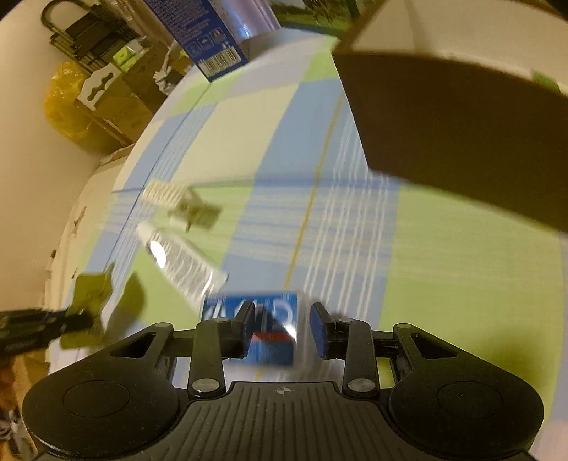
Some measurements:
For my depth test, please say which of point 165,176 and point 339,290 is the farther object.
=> point 165,176
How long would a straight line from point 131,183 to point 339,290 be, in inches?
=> 15.5
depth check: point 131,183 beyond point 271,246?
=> yes
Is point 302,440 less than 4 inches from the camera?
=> yes
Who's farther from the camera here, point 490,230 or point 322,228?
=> point 322,228
